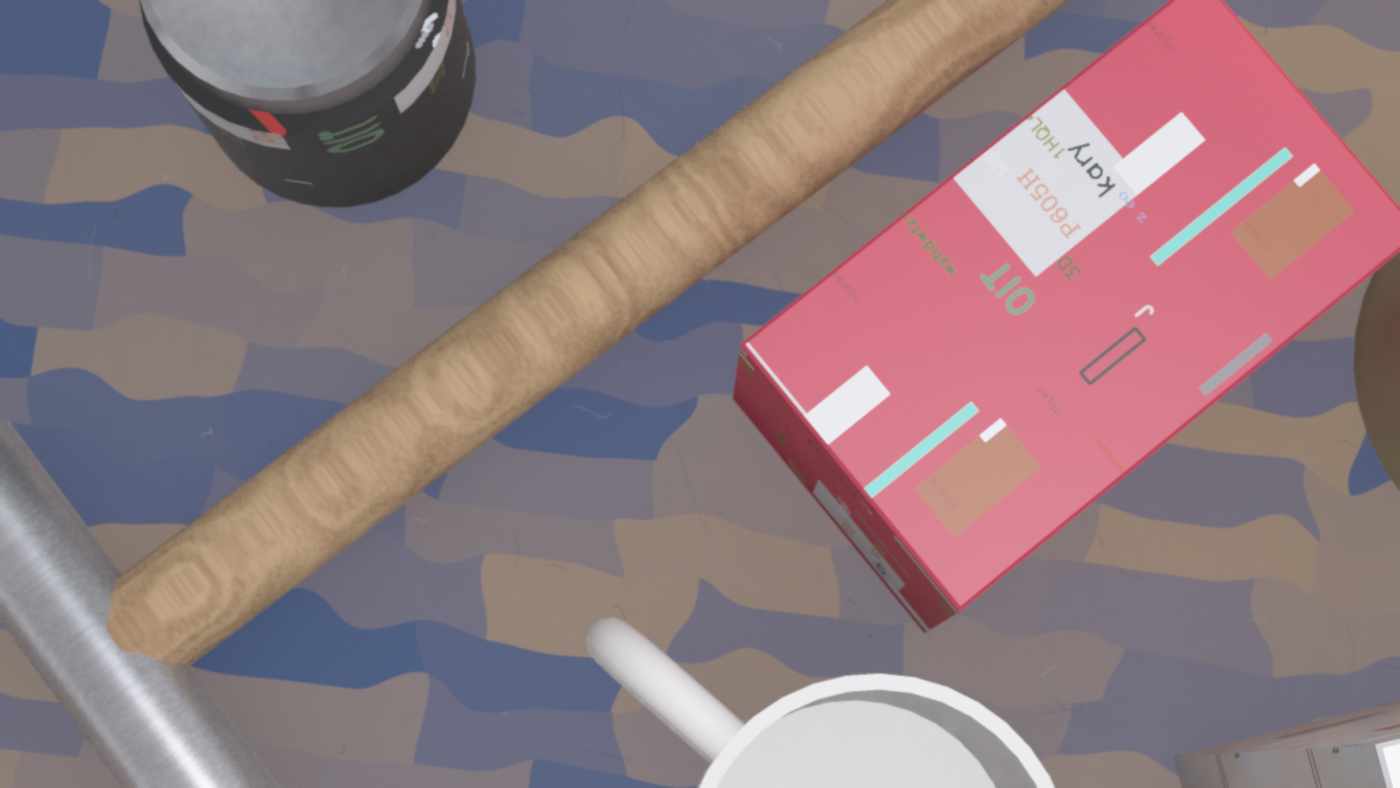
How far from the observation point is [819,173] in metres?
0.62

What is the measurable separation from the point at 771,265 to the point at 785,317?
0.279 ft

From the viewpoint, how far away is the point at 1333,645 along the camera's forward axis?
2.067ft

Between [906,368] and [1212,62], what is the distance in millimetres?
87

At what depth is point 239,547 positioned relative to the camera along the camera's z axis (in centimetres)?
60.6

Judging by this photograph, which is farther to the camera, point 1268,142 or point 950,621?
point 950,621

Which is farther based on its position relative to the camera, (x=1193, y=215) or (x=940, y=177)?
(x=940, y=177)

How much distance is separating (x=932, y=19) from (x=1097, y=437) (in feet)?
0.38

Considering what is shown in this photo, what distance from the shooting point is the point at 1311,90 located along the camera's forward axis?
2.123ft

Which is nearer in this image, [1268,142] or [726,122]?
[1268,142]

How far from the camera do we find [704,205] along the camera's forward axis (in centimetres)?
61.7

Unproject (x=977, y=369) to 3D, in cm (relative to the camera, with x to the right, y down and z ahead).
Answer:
(5.4, -0.5, 55.6)

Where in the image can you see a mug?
(828, 735)

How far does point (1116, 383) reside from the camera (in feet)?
1.82

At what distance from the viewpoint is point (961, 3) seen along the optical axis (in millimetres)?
623

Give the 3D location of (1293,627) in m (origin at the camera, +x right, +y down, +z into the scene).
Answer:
(0.132, 0.052, 0.630)

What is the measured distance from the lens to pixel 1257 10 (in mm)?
650

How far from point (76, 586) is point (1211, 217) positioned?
250 mm
